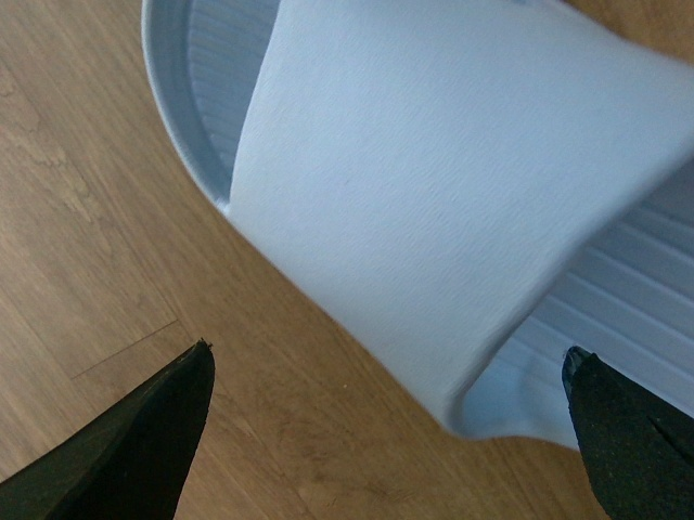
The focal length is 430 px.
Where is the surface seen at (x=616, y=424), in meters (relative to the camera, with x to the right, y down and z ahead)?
(0.051, 0.030, 0.081)

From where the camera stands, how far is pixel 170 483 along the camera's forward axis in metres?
0.08

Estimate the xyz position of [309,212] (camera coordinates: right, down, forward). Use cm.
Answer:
(-0.8, -1.1, 9.2)

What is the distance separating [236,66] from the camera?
0.397 feet

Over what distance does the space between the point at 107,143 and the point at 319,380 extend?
129mm

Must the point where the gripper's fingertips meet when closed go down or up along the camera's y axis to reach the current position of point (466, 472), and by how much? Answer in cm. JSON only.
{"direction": "down", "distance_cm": 6.0}

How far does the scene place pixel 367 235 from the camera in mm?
83

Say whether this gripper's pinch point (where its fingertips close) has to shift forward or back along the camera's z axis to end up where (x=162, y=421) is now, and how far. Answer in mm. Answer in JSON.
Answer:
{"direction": "back", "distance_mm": 24}

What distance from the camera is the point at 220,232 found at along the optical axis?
0.17 m

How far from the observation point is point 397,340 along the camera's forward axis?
8.8cm

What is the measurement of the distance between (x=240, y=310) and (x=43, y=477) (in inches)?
4.71

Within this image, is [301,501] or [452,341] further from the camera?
[301,501]

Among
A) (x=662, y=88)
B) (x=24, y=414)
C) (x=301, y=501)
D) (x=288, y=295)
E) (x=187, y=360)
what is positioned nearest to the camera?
(x=662, y=88)

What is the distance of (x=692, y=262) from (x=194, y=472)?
244 millimetres

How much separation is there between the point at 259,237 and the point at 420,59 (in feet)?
0.19

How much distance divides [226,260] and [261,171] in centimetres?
8.2

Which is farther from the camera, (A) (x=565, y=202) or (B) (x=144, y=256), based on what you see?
(B) (x=144, y=256)

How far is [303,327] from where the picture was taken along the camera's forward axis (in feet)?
0.56

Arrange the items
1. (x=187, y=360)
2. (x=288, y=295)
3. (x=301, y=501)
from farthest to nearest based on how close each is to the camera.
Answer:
(x=301, y=501)
(x=288, y=295)
(x=187, y=360)

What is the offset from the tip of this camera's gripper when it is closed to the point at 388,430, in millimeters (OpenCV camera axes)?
(8, 46, 74)

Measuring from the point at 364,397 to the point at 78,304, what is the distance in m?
0.16

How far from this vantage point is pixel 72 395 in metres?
0.26

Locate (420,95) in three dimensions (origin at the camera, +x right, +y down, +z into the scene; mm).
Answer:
(12, -29, 73)

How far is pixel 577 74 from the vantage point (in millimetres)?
65

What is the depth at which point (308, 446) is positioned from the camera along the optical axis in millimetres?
196

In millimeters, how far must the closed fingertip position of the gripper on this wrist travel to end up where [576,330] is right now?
58

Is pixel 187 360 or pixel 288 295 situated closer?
pixel 187 360
